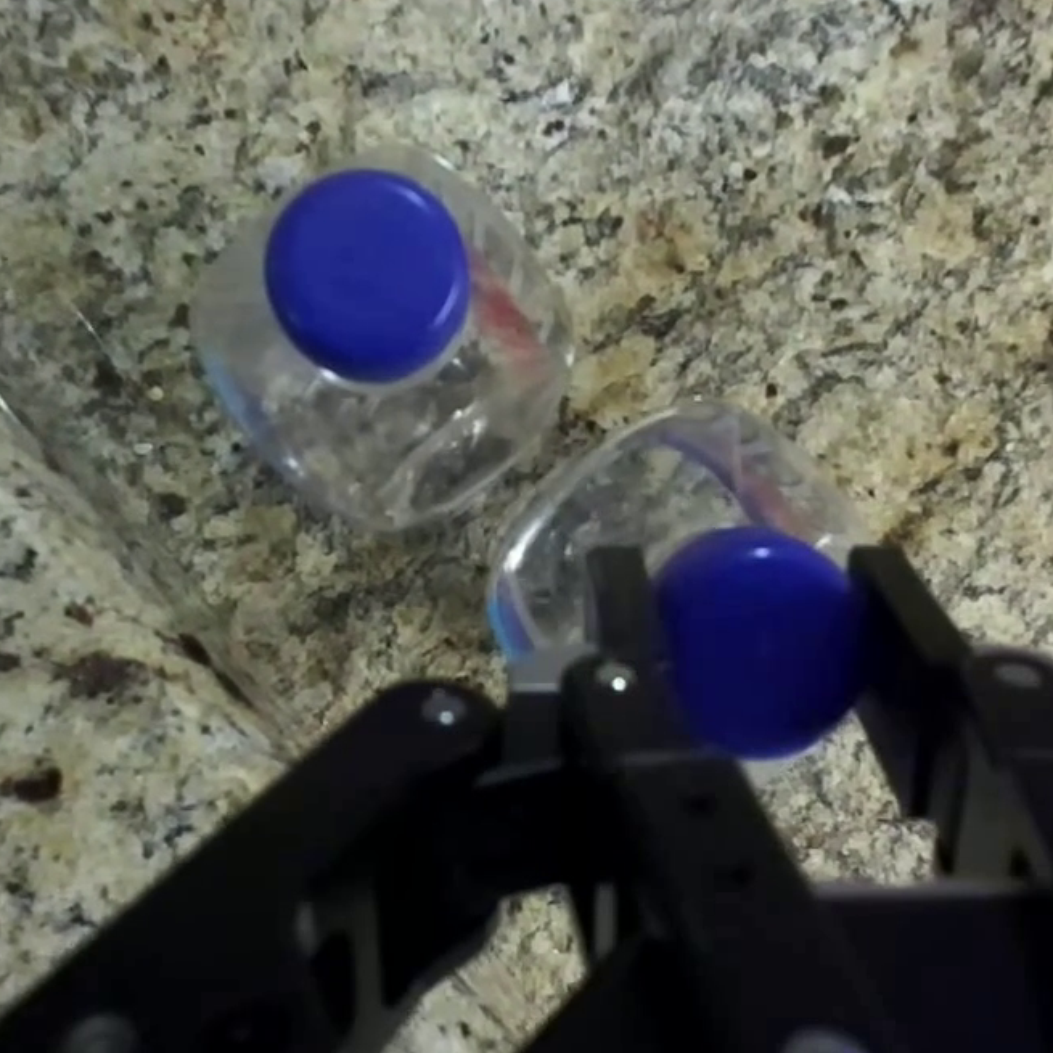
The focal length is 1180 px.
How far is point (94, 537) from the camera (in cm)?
23.7
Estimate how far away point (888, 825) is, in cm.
35.9
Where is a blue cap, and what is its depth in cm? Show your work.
Position in the image: (367, 269)
Edges: (367, 171), (367, 381)
Size in the image = 381 − 171 = 210 px
Actual size ≈ 3.0 cm
Distance = focal length × actual size ÷ size in the image = 1180 × 3.0 ÷ 210 = 16.9 cm
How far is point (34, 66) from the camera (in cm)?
34.4
